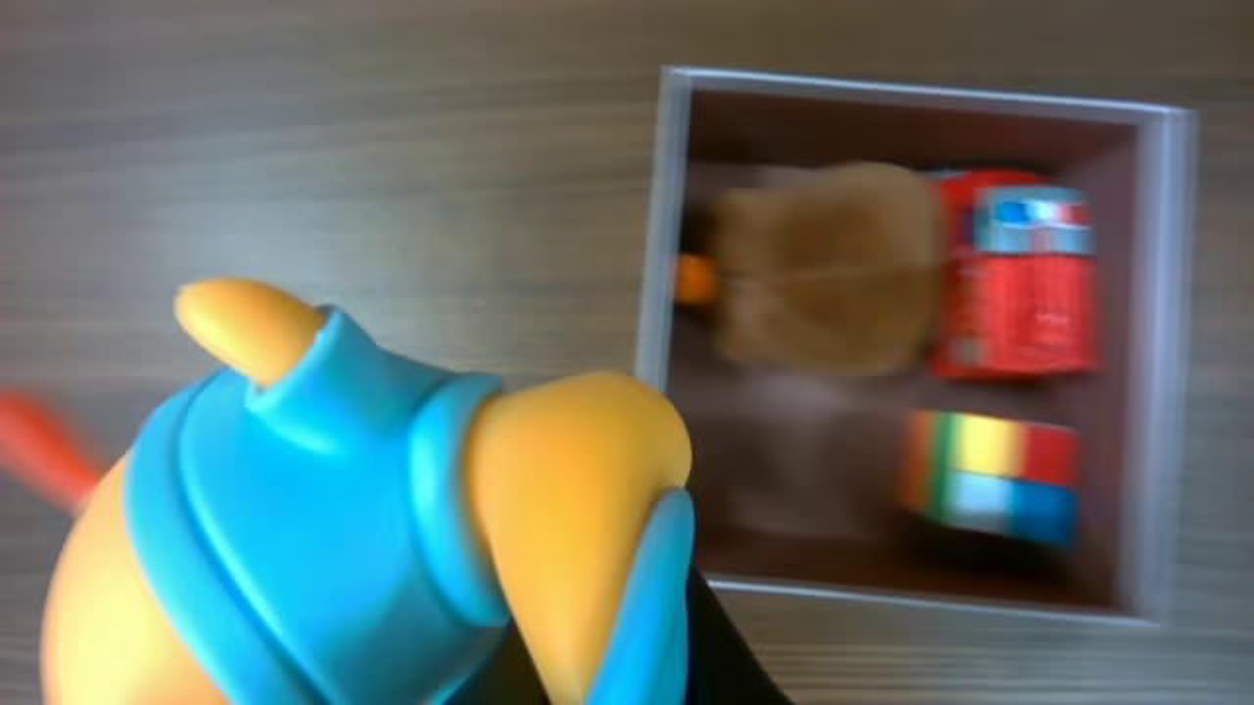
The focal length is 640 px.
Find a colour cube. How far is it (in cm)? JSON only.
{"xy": [990, 467], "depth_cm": 26.7}
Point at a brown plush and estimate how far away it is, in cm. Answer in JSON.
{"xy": [829, 251], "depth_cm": 24.8}
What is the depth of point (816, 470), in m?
0.319
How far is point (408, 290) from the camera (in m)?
0.330
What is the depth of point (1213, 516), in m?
0.315
